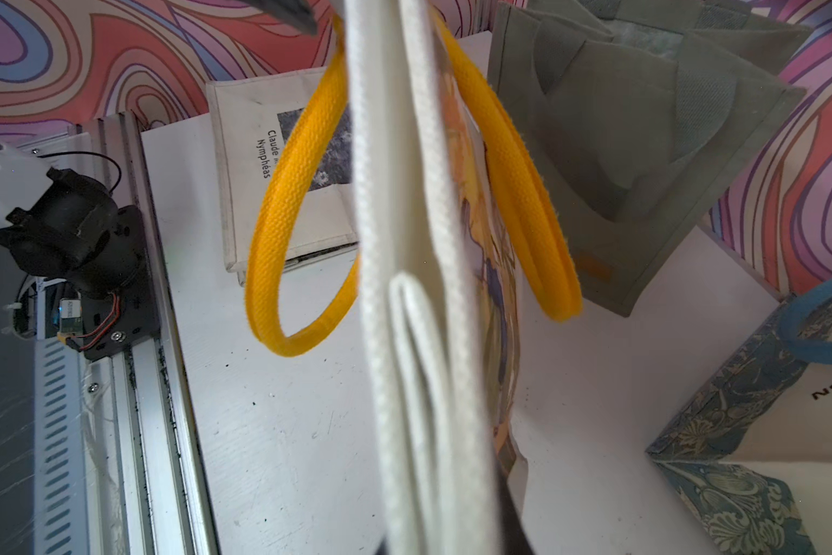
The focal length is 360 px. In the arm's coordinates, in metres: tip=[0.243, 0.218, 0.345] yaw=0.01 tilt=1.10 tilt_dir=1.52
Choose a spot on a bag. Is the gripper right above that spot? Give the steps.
Bag: at (639, 106)
Going straight down, the gripper lands at: (421, 497)
Error right in the picture ≈ 0.171 m
Error up in the picture ≈ 0.262 m
Picture right, in the arm's axes = (cos(yaw), sin(yaw)) = (cos(0.01), sin(0.01)) = (1.000, 0.010)
Picture up, in the arm's axes = (-sin(yaw), cos(yaw)) = (-0.010, 1.000)
Move = error right * picture right + error up * picture up = 0.171 * (1.000, 0.010) + 0.262 * (-0.010, 1.000) = (0.168, 0.264) m
Target = tip + move = (0.243, 0.218) + (0.168, 0.264) = (0.411, 0.482) m
Distance to move = sqrt(0.168^2 + 0.264^2) = 0.313 m
Lined up (within 0.02 m)? 0.313 >= 0.02, so no
